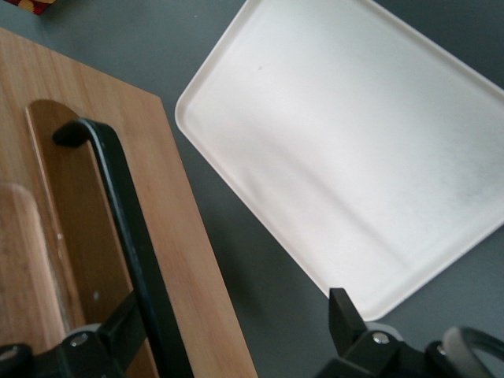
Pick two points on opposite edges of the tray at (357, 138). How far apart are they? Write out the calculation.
True size: about 27.5 cm
Opposite edges: (257, 215), (444, 50)
Size in pixels = sqrt((444 - 257)^2 + (215 - 50)^2) = 249 px
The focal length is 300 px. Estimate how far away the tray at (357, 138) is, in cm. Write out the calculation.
Distance = focal length * true size / size in pixels = 300 * 27.5 / 249 = 33.1 cm
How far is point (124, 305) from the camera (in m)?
0.124
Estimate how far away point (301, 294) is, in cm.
37.5
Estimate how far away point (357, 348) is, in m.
0.092
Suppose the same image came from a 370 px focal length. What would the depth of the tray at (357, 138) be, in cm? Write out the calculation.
Distance = focal length * true size / size in pixels = 370 * 27.5 / 249 = 40.9 cm
